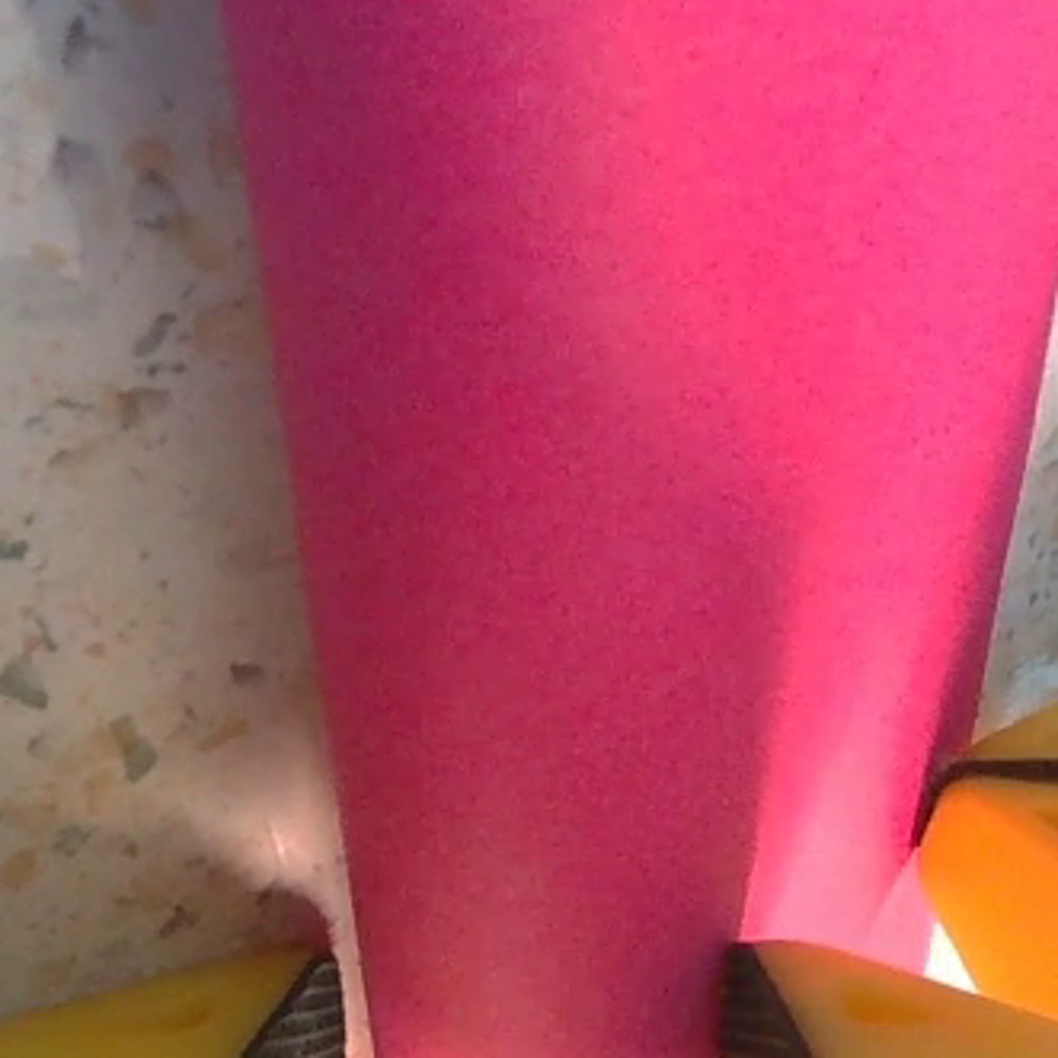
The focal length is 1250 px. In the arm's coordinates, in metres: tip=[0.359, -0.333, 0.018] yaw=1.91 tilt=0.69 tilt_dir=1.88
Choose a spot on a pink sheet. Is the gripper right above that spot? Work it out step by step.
Pink sheet: at (669, 91)
Spot straight below the gripper: (518, 995)
Offset right in the picture ≈ 0.010 m
Offset up in the picture ≈ 0.063 m
Picture right, in the arm's axes = (cos(yaw), sin(yaw)) = (cos(1.91), sin(1.91)) = (-0.333, 0.943)
Picture up, in the arm's axes = (-sin(yaw), cos(yaw)) = (-0.943, -0.333)
Move = offset right × picture right + offset up × picture up = 0.010 × (-0.333, 0.943) + 0.063 × (-0.943, -0.333) = (-0.063, -0.012) m
Target = tip + move = (0.359, -0.333) + (-0.063, -0.012) = (0.296, -0.345) m
Length of the move = √((-0.063)² + (-0.012)²) = 0.064 m
Lined up (within 0.02 m)? 0.064 ≥ 0.02, so no
